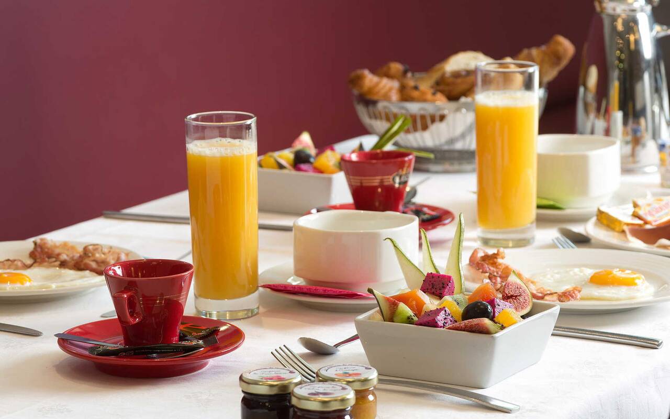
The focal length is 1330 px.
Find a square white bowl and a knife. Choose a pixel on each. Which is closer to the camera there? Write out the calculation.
Square white bowl: at (456, 349), depth ≈ 86.6 cm
Knife: at (175, 219), depth ≈ 141.7 cm
Comparison: 86.6 < 141.7
Closer: square white bowl
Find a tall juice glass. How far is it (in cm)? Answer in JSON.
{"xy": [224, 212], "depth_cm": 102.6}
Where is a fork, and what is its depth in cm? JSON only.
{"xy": [431, 387], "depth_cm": 86.8}
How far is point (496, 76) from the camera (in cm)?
125.8
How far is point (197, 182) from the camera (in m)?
1.026
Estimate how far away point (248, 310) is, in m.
1.040
